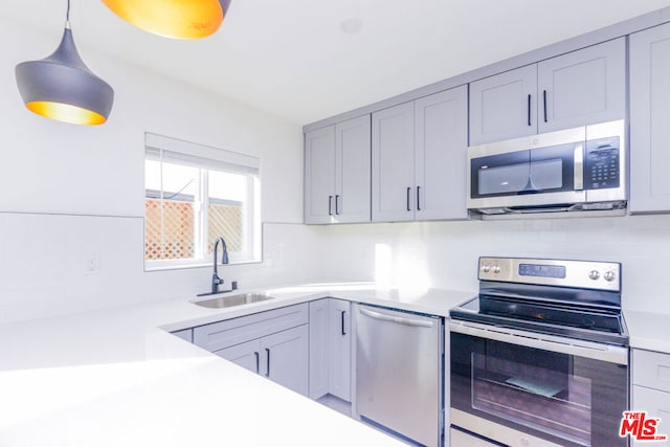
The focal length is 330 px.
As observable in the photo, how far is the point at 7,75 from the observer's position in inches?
63.3

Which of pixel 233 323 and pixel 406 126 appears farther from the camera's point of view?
pixel 406 126

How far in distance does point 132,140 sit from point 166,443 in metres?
1.89

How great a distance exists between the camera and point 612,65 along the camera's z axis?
64.7 inches

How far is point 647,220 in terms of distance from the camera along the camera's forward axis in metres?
1.78

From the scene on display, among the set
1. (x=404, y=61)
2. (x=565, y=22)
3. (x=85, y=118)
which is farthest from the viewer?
(x=404, y=61)

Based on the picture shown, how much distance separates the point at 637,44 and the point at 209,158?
255 cm

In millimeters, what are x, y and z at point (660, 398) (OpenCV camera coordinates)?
(1266, 681, 1287)

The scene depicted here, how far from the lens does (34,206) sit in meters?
1.67

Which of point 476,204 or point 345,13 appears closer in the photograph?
point 345,13

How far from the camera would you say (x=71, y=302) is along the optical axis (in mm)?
1753

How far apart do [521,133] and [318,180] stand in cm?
164

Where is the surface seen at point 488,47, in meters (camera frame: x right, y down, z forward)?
(0.85, -0.98, 1.84)

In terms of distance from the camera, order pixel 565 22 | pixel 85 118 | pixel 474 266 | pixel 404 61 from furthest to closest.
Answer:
1. pixel 474 266
2. pixel 404 61
3. pixel 565 22
4. pixel 85 118

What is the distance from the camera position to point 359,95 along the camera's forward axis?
2.47m

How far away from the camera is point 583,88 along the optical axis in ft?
5.63

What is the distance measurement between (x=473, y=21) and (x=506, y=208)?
1.02 metres

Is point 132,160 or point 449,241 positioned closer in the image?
point 132,160

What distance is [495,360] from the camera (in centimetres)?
165

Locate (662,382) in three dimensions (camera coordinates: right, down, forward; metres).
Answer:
(1.27, 0.62, 1.29)

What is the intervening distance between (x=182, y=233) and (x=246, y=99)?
112 centimetres

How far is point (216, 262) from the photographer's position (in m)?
2.36

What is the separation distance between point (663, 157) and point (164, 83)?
109 inches
